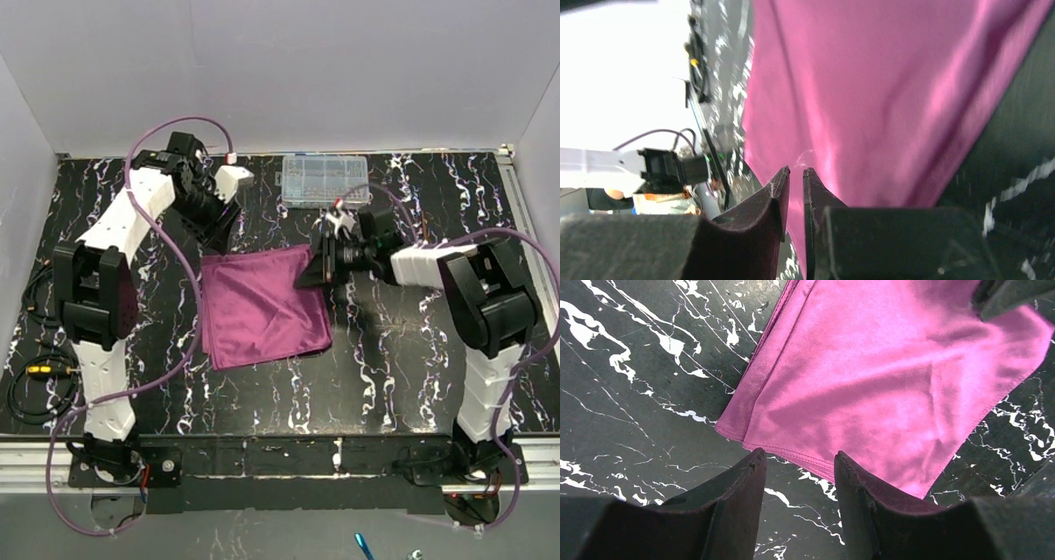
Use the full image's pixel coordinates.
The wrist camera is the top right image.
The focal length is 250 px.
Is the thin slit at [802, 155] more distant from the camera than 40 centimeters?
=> no
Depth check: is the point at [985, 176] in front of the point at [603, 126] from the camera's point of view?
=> yes
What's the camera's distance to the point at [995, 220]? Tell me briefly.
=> Depth: 10.7 centimeters.
